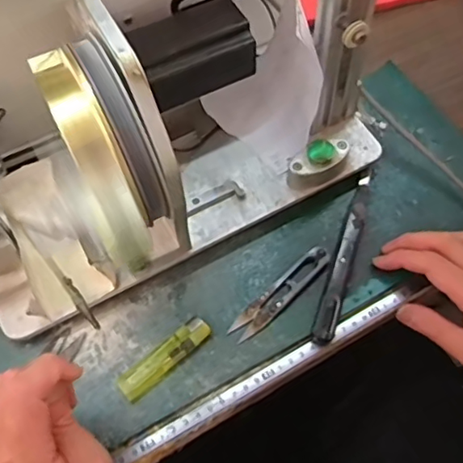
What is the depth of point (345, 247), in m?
0.461
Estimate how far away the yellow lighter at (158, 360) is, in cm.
42.0
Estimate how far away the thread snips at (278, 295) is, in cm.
45.0
